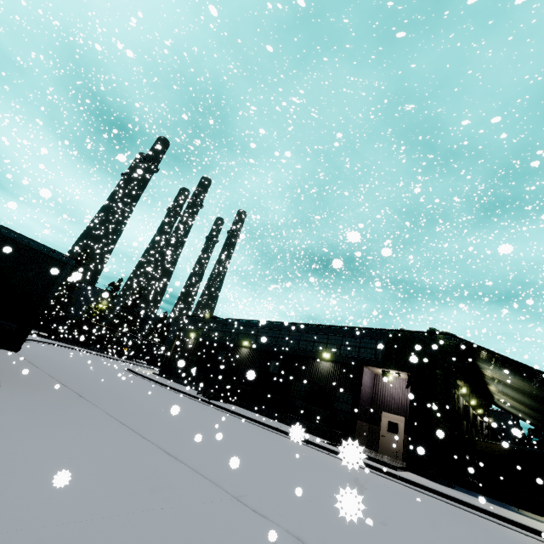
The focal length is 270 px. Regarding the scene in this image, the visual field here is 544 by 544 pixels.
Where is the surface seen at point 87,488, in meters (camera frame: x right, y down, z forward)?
(-2.35, 2.76, 3.47)

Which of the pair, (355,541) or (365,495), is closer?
(355,541)

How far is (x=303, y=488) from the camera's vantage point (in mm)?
7203

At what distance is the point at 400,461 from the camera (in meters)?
16.8

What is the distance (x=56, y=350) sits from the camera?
93.7 feet

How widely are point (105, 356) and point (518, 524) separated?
5128 centimetres

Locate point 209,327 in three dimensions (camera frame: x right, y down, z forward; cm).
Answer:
(-738, 658, 3212)

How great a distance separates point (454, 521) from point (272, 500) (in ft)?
22.9

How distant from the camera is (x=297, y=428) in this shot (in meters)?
2.49

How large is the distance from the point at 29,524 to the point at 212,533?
1904 mm

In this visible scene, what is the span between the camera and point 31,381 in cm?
883

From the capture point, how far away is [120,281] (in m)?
62.7

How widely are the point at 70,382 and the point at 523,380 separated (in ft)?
80.0

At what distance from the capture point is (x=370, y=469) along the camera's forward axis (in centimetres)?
1298

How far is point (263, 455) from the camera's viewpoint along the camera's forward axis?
9.68 meters

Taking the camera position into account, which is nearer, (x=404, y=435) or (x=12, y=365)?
(x=12, y=365)

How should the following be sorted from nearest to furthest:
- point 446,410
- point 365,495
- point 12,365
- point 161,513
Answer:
point 161,513, point 365,495, point 12,365, point 446,410

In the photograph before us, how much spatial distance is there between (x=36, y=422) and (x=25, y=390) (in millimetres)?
3146

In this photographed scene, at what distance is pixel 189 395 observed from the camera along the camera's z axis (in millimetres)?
22000

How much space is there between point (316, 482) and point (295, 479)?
87 cm

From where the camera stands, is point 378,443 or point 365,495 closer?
point 365,495

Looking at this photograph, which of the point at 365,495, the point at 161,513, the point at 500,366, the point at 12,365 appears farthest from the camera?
the point at 500,366

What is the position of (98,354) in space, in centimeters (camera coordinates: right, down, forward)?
(-2814, 1328, 4403)
